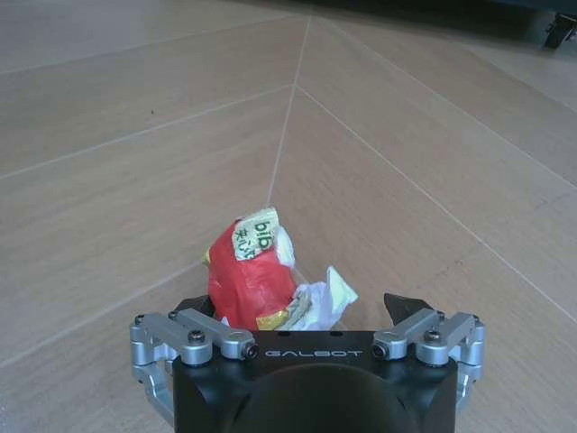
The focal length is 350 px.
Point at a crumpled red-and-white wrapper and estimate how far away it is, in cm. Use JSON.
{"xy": [258, 274], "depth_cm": 16.6}
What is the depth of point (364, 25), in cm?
48.8
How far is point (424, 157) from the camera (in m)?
0.328
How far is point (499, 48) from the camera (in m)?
0.498
